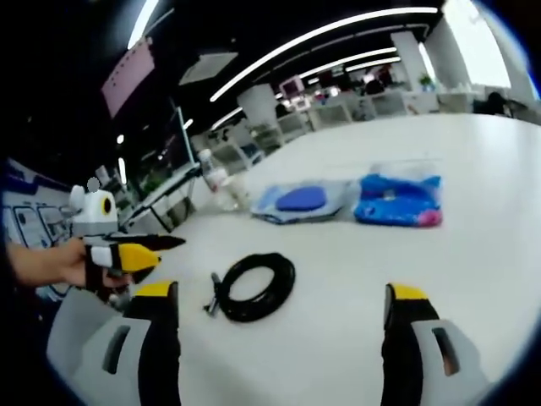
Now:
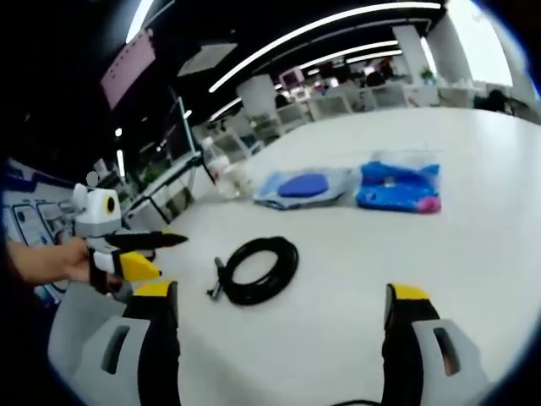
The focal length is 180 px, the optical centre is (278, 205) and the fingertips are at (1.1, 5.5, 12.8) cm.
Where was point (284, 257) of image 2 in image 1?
[281, 273]
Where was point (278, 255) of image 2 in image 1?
[274, 272]
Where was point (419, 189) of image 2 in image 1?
[420, 202]
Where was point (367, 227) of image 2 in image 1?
[366, 241]
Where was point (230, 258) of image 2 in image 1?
[226, 274]
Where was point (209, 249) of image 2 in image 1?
[207, 262]
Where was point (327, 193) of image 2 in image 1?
[325, 207]
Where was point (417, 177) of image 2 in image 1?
[417, 189]
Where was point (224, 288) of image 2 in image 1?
[220, 304]
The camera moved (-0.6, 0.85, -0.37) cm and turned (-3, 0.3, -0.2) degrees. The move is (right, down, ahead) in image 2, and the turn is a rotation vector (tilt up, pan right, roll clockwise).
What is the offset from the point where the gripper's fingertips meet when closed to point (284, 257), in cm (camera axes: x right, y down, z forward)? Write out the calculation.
Same point in image 1: (281, 273)
Lens distortion: small
With the camera's turn undone = (281, 273) rotated by (3, -0.3, 0.2) degrees = (280, 262)
Parallax in y = 262 − 257 = 5 px, too small to triangulate
Depth by eye ≈ 21.7 cm
Right of the camera = (x − centre x) × depth ÷ focal length = (284 − 278) × 21.7 ÷ 180 = 0.7 cm
Down from the camera = (y − centre y) × depth ÷ focal length = (257 − 205) × 21.7 ÷ 180 = 6.3 cm
Offset = (right, down, depth) − fingertips = (0.7, 6.3, 21.7) − (1.1, 5.5, 12.8) = (-0.4, 0.8, 8.9) cm
Between the fingers? no
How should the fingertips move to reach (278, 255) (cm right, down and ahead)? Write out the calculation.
Same point in image 1: (274, 272)
Lens distortion: small
With the camera's turn undone = (274, 272) rotated by (3, -0.3, 0.2) degrees = (273, 261)
Parallax in y = 261 − 255 = 6 px, too small to triangulate
Depth by eye ≈ 22.6 cm
Right of the camera ≈ -0.1 cm
Down from the camera ≈ 6.5 cm
Offset = (right, down, depth) − fingertips = (-0.1, 6.5, 22.6) − (1.1, 5.5, 12.8) = (-1.2, 1.0, 9.8) cm
Between the fingers? no
